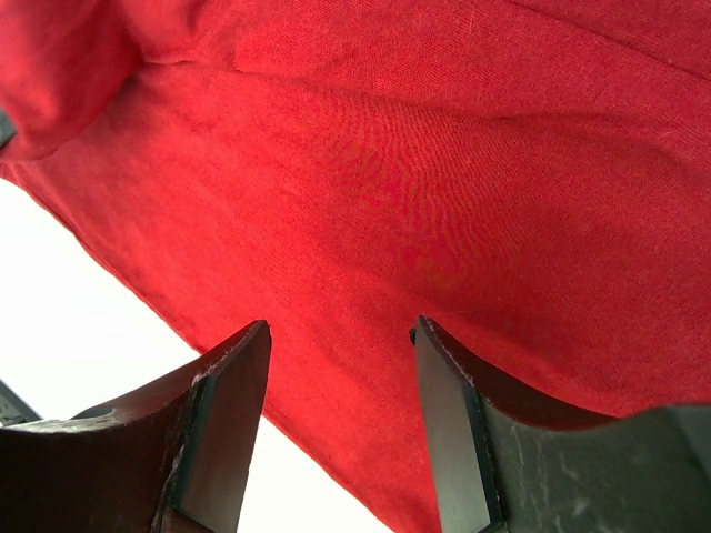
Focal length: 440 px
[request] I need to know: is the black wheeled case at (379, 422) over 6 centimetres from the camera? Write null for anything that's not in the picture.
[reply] null
[request] Work out how far the spot at (73, 225) is from the red cloth at (444, 189). A rough figure will do. Spell it out. Write null for anything that's not in the picture.
[reply] Twenty-six centimetres
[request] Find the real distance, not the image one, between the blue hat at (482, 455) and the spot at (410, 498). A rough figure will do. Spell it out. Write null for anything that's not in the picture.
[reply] null
